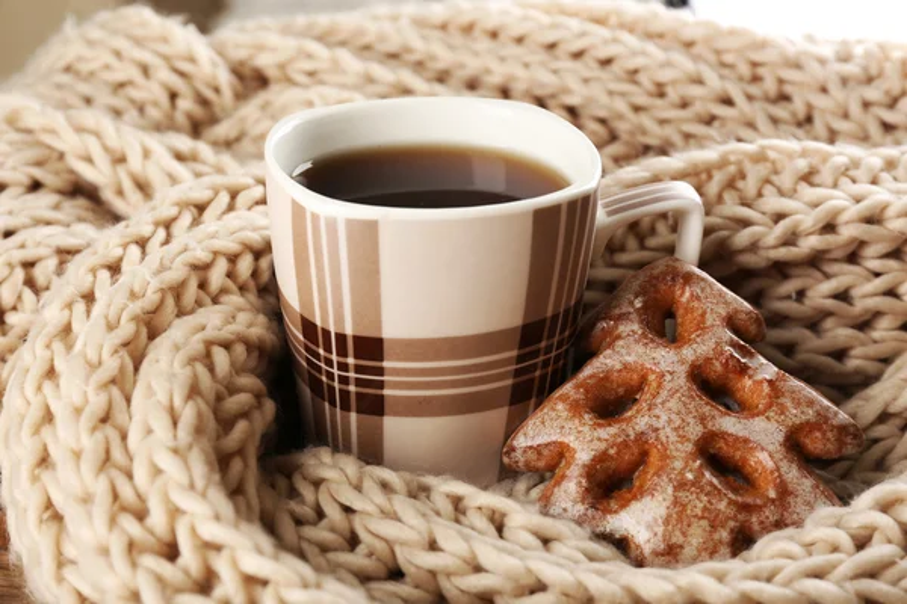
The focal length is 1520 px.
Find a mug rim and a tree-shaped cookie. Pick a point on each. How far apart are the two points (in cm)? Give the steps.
Mug rim: at (446, 212), depth ≈ 36.0 cm
Tree-shaped cookie: at (682, 428), depth ≈ 37.7 cm
Difference in the image plane ≈ 7.9 cm
Depth difference = 37.7 − 36.0 = 1.7 cm
Straight-line distance = √(difference in the image plane² + depth difference²) = √(7.9² + 1.7²) = 8.1 cm
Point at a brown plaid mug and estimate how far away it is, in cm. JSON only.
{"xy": [440, 283], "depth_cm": 37.0}
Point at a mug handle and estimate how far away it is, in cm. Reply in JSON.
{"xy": [655, 206], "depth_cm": 41.2}
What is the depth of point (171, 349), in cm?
38.1
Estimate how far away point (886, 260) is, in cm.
42.6
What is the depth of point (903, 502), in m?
0.364
